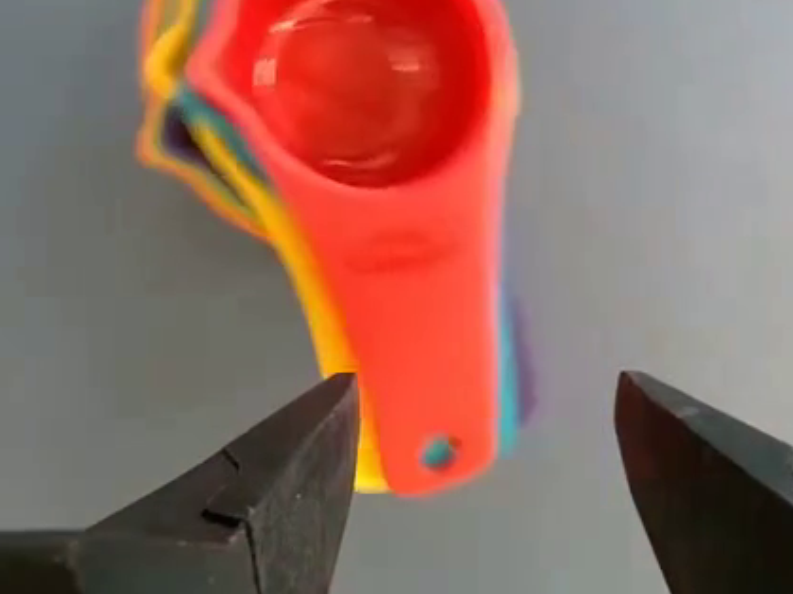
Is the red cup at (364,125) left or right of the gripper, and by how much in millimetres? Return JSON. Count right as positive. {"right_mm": -29}
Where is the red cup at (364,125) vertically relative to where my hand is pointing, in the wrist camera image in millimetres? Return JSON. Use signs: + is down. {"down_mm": -46}
